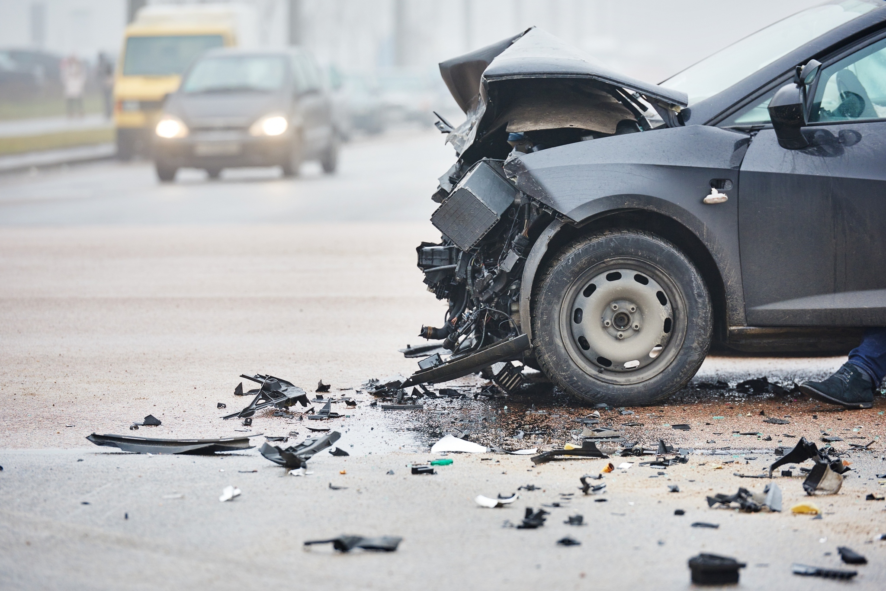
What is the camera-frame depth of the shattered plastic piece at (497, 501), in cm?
831.2
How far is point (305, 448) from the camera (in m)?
9.516
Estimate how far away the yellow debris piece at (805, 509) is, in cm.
814.8
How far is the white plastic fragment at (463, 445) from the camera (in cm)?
995.3
